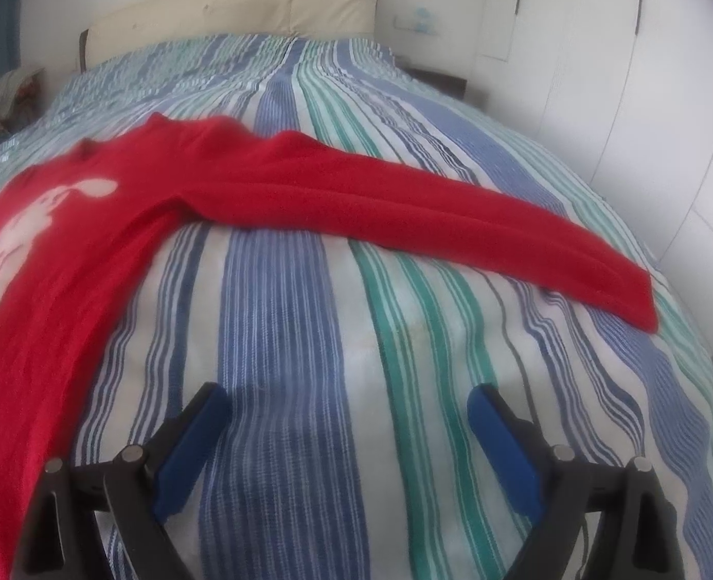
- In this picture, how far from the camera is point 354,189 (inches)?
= 7.8
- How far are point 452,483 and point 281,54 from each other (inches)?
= 53.5
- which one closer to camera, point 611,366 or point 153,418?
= point 153,418
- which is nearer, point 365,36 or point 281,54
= point 281,54
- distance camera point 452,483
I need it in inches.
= 3.6
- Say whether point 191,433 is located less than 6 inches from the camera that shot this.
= Yes.
